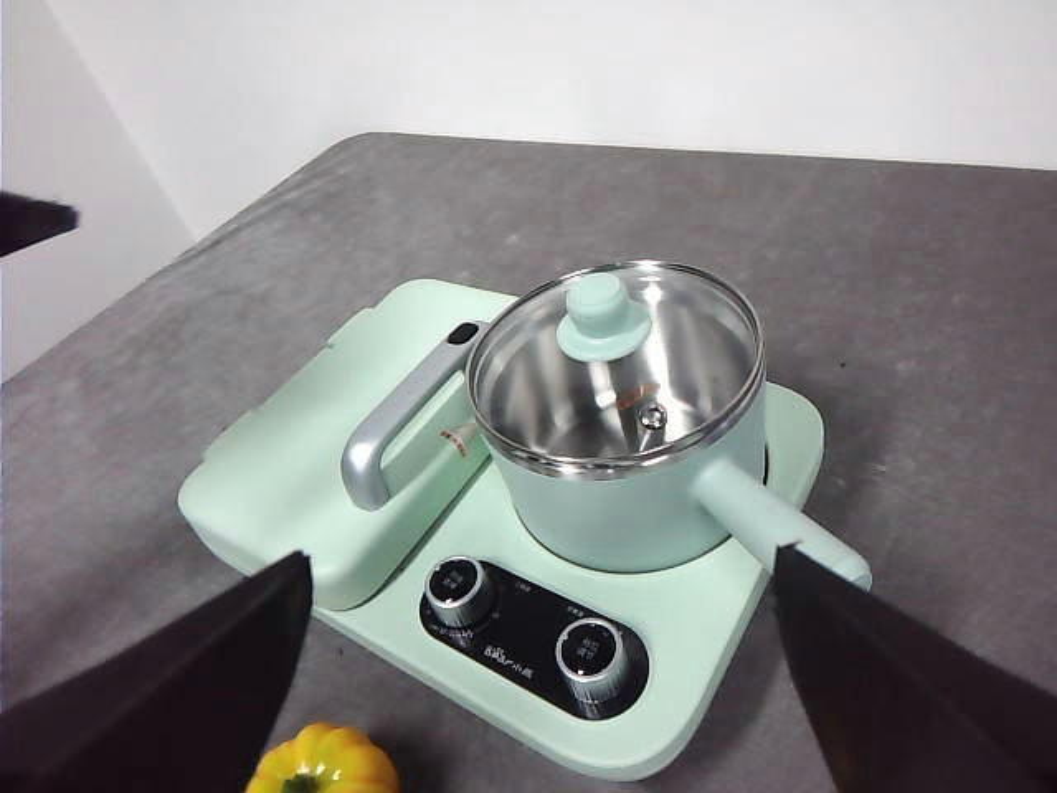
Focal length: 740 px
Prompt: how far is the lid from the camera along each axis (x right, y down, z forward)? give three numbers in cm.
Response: 4.1, -1.5, 37.8

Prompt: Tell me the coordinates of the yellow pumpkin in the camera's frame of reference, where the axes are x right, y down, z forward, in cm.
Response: -10.5, 17.9, 36.6

